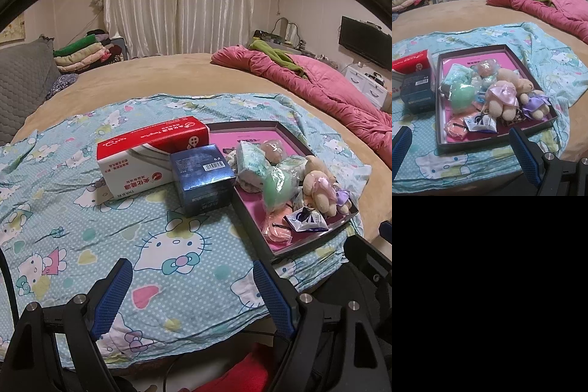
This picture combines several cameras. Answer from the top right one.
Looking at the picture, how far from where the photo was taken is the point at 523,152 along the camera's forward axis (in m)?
0.09

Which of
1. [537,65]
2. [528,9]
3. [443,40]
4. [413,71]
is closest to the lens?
[413,71]

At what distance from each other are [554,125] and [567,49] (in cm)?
35.6

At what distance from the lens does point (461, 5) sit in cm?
112.3

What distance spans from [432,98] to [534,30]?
53.8 centimetres

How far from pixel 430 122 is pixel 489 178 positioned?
172mm

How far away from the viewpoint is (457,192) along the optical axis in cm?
21.7

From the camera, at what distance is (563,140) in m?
0.24

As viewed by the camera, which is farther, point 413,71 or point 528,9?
point 528,9

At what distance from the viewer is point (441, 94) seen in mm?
307

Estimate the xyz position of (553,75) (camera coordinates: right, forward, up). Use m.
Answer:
(0.187, 0.368, 0.062)

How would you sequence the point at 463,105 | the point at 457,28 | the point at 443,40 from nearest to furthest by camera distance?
the point at 463,105, the point at 443,40, the point at 457,28

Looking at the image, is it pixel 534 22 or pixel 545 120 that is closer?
pixel 545 120

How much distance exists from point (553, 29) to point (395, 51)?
831 mm

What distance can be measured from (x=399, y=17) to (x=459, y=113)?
1.58 meters

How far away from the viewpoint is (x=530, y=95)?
267mm

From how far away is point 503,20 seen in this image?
721 millimetres

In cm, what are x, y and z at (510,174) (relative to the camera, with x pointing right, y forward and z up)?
(4.1, 21.9, -13.4)

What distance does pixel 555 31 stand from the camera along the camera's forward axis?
634 millimetres

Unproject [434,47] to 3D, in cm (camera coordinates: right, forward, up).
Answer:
(-23.0, 52.5, 21.7)

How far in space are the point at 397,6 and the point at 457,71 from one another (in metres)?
1.90

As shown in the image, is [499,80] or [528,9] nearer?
[499,80]

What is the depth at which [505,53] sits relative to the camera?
1.474ft
